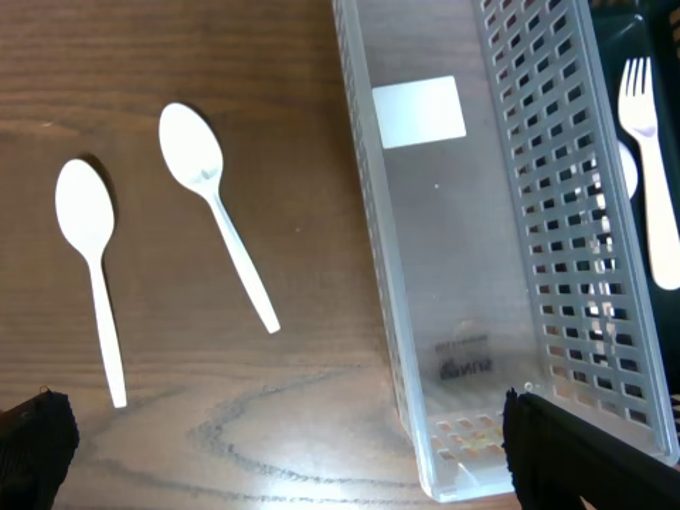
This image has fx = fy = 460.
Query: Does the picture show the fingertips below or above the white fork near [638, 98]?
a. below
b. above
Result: a.
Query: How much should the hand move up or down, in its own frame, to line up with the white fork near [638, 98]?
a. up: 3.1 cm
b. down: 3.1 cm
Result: a.
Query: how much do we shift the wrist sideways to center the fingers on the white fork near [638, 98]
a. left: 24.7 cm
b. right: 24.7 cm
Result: b.
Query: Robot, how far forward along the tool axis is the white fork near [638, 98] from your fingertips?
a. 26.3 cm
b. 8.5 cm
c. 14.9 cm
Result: a.
